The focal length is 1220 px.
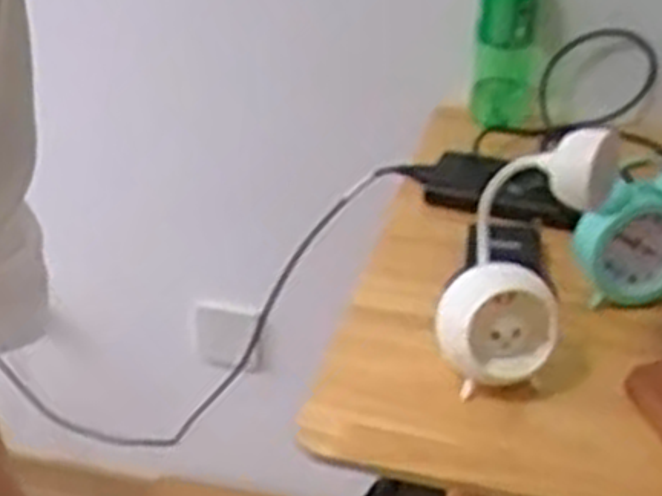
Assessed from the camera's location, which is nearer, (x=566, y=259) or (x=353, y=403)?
(x=353, y=403)

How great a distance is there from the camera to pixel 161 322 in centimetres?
172.2

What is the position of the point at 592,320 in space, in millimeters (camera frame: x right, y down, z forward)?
(226, 64, 1070)

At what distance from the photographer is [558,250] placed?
113.0cm

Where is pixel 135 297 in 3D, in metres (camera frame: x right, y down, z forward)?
(-0.280, 0.072, 1.744)

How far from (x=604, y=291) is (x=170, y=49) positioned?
2.433 ft

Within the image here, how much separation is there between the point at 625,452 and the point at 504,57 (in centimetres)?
50.4

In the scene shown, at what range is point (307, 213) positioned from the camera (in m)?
1.54

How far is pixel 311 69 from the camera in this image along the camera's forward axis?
147.9 cm

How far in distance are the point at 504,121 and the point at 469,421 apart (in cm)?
47.9

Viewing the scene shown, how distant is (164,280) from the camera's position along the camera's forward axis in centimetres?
170.4

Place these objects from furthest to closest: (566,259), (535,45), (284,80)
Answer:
(284,80), (535,45), (566,259)

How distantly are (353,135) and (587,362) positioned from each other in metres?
0.54

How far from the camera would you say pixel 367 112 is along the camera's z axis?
143.7cm

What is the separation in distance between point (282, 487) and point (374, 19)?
66.1 centimetres

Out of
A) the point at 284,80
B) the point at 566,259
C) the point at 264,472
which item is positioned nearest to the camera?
the point at 566,259

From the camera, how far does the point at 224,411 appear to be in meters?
1.69

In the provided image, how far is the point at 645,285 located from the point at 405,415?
0.897 ft

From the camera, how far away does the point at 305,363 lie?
1551 millimetres

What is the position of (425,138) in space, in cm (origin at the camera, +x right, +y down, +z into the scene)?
(10.6, -12.3, 141.0)

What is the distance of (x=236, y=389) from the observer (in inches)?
65.76

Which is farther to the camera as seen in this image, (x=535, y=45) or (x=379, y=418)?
(x=535, y=45)
